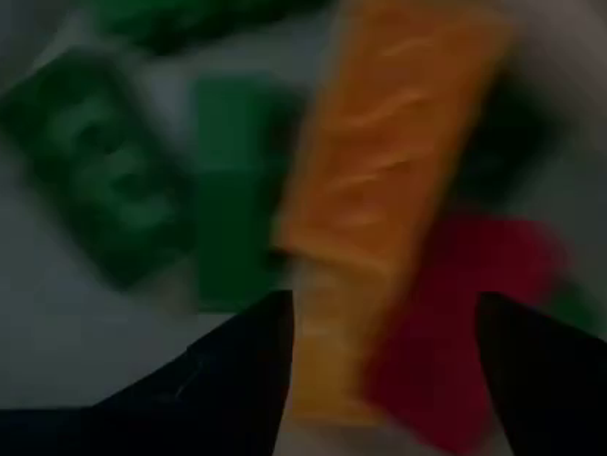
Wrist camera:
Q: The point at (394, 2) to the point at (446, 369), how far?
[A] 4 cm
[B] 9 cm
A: B
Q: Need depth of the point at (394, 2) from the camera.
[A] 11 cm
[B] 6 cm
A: A
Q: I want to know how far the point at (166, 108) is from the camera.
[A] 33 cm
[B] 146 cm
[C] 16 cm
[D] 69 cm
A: C
